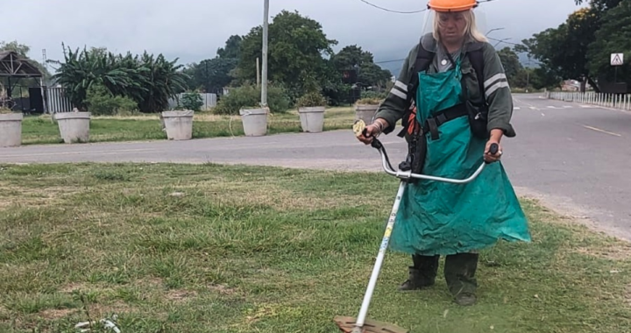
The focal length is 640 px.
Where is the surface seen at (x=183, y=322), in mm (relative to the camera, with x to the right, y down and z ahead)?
(-693, 821, 3359)

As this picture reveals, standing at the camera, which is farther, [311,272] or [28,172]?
[28,172]

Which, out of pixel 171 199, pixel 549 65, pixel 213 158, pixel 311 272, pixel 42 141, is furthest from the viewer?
pixel 549 65

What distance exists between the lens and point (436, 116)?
3.55 m

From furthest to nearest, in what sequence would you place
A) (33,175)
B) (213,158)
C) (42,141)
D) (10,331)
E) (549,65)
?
(549,65), (42,141), (213,158), (33,175), (10,331)

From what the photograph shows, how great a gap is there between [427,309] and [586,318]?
0.83 meters

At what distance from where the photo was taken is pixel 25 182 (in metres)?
8.38

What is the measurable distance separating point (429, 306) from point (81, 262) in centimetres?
240

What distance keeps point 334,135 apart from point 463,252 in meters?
15.1

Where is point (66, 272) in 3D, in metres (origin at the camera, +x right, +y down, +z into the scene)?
(-1.64, 0.69, 4.21)

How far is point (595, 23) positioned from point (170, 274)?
52.7m

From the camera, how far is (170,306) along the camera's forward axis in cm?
359

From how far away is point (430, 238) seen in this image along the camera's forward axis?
11.6 ft

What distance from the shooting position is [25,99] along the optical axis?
132 feet

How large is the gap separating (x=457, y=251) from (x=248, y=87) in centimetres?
3298

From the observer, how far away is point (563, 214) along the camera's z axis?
620 centimetres

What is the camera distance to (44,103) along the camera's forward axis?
131 ft

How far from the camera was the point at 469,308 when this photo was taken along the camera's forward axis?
142 inches

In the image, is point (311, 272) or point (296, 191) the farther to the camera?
point (296, 191)

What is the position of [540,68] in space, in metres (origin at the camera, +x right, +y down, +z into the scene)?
(22.57, -9.81, 64.25)

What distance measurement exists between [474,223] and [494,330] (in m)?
0.57

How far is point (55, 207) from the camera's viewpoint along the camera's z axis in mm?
6246
